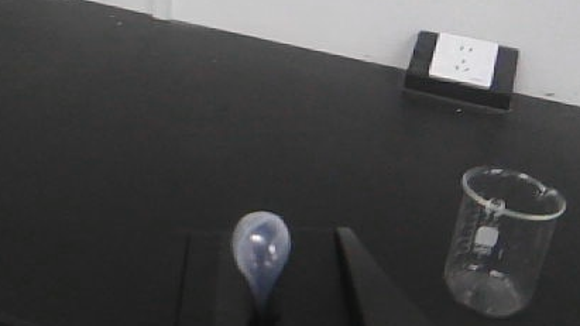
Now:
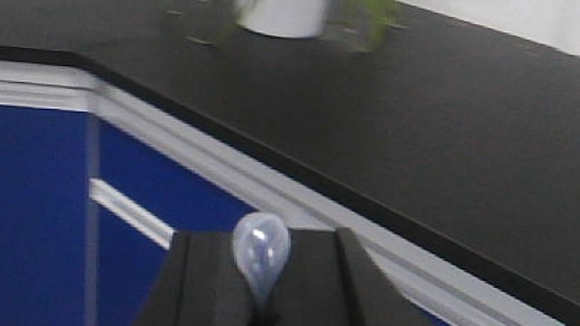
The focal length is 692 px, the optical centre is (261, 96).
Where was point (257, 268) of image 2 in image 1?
moved
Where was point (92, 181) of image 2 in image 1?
out of view
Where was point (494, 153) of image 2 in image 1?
[8, 144]
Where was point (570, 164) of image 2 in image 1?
[96, 141]
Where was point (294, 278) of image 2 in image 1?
on the gripper
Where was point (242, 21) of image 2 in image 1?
out of view
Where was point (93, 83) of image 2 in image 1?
out of view
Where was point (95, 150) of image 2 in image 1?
out of view
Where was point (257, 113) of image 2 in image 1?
out of view
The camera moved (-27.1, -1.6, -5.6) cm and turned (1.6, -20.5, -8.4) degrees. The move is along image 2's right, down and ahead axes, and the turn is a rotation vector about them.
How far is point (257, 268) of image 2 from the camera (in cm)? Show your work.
In image 1: it moved, so can't triangulate
Depth ≈ 10.4 cm
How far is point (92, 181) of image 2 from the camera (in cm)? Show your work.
In image 1: out of view, so can't triangulate
Depth ≈ 103.4 cm
